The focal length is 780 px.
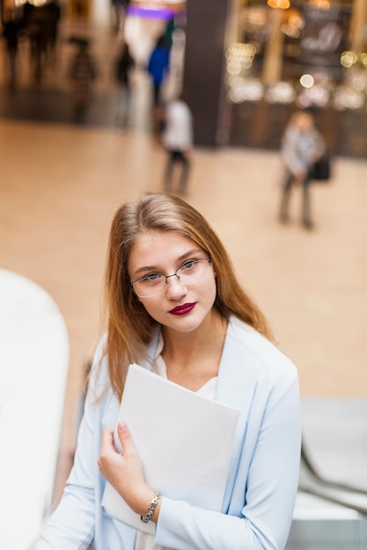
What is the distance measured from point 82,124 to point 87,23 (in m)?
3.37

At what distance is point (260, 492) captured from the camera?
1695mm

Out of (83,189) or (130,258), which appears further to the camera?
(83,189)

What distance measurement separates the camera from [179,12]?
56.1 feet

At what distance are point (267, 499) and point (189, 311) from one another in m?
0.44

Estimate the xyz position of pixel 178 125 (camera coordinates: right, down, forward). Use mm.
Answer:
(-72, -2060, 10734)

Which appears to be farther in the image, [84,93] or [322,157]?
[84,93]

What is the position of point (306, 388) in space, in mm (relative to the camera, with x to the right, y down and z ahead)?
(928, 858, 5891)

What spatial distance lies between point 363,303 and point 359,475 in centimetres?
349

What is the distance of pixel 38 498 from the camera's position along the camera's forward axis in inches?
71.2

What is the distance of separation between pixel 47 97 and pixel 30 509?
1548 centimetres

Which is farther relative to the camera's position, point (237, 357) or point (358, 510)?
point (358, 510)

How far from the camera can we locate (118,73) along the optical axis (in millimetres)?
16344

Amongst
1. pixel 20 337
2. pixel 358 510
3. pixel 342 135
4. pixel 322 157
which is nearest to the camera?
pixel 20 337

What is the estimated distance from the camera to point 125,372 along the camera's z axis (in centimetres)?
189

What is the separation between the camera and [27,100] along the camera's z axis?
1620cm

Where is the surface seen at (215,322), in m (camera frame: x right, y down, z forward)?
(0.08, 0.11, 1.87)

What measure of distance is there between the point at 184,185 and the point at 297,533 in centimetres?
817

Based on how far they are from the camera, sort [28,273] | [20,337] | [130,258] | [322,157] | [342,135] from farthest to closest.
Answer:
[342,135]
[322,157]
[28,273]
[20,337]
[130,258]

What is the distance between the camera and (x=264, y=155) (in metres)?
14.3

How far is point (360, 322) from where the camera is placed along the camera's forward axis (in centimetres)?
728

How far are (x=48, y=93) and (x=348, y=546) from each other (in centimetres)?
1460

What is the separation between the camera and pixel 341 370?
6.25 meters
